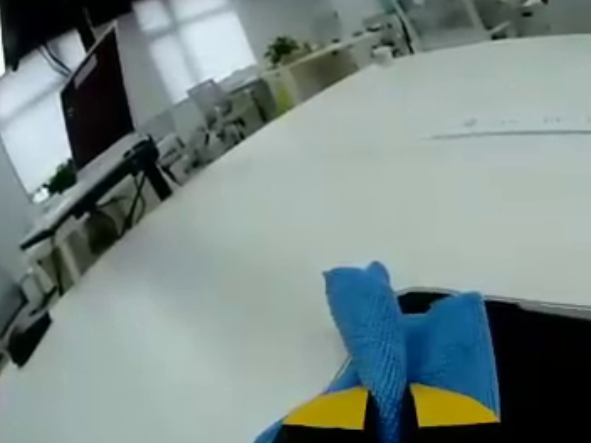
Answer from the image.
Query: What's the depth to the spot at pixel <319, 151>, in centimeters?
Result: roughly 42.7 cm
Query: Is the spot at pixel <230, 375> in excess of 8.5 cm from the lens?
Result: yes
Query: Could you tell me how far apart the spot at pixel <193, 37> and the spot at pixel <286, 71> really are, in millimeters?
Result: roughly 1838 mm
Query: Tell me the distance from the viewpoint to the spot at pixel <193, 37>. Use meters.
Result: roughly 4.079 m
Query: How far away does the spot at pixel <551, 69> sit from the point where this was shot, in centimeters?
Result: roughly 37.1 cm
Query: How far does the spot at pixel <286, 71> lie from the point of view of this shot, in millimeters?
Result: roughly 3194 mm
